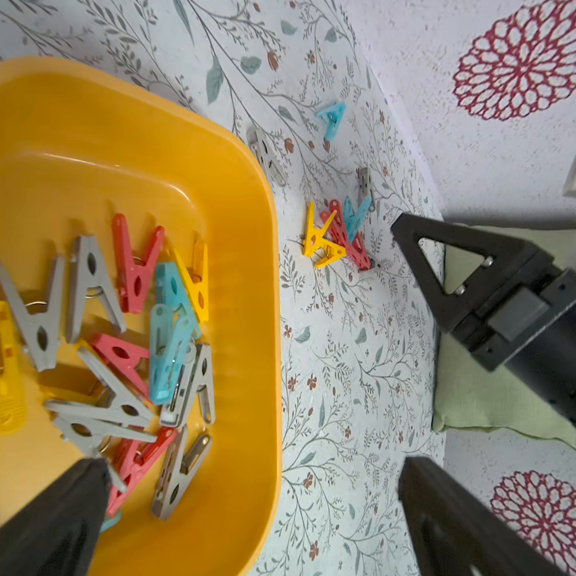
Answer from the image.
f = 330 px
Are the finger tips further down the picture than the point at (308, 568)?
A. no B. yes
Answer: A. no
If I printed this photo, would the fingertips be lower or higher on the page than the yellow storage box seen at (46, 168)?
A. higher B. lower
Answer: B. lower
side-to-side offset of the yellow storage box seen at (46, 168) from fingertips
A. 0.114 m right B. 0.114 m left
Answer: B. 0.114 m left
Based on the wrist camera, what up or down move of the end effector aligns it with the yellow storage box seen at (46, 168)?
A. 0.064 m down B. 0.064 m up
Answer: B. 0.064 m up
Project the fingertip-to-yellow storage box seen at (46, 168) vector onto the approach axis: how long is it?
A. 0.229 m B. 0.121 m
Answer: B. 0.121 m
